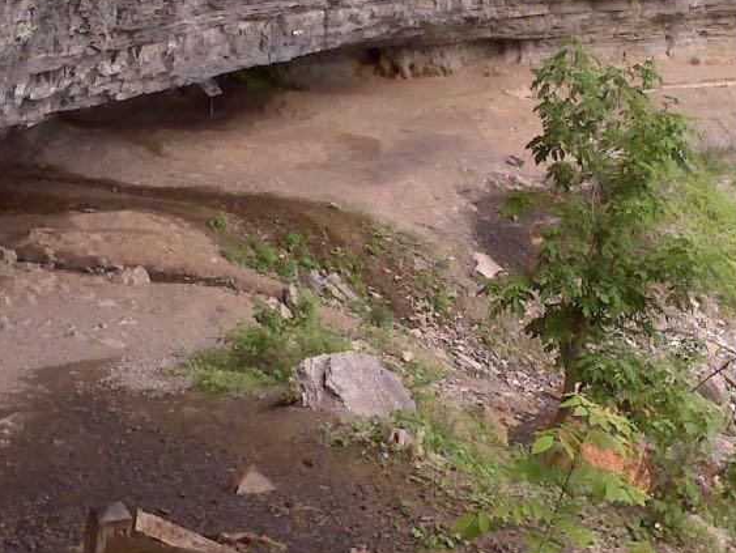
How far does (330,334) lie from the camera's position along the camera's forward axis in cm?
1087

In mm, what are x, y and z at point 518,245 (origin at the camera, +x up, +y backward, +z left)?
(431, -15386, -2077)

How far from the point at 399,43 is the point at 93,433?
40.3 feet

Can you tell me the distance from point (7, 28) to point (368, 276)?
535cm

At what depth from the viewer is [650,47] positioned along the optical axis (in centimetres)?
2167

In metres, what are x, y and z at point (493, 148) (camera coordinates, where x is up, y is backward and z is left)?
(2.04, -17.70, -2.00)

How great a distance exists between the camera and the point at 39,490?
7863mm

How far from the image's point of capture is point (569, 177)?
26.6 ft

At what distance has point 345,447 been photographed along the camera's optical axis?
8.66 m

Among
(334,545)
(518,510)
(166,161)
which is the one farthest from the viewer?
(166,161)

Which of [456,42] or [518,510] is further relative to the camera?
[456,42]

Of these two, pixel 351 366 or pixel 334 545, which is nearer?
pixel 334 545

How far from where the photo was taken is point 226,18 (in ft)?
46.1

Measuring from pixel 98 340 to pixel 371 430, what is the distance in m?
2.98

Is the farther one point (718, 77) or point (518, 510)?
point (718, 77)

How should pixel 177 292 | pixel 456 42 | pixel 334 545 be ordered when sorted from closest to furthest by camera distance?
1. pixel 334 545
2. pixel 177 292
3. pixel 456 42

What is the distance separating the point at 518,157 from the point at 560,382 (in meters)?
6.15

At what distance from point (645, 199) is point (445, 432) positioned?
275cm

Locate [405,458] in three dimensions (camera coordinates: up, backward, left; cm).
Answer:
(-136, -855, -29)

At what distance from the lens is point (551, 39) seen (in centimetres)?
2042

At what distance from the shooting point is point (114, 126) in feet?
53.8

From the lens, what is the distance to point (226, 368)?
10.2m

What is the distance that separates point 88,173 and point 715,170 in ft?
33.1
